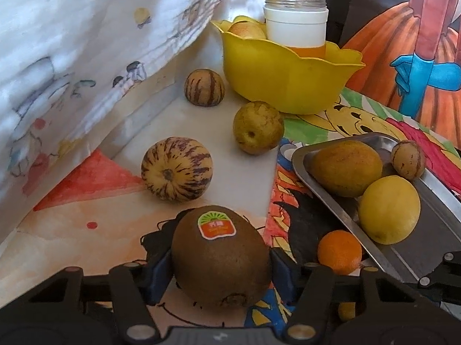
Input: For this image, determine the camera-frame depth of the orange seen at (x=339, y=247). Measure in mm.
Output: 172
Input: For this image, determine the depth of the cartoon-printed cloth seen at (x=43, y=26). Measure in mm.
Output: 70
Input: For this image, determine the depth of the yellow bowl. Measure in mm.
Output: 296
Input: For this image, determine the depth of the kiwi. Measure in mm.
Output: 122
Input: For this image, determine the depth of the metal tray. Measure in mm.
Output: 233
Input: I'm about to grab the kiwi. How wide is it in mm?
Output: 48
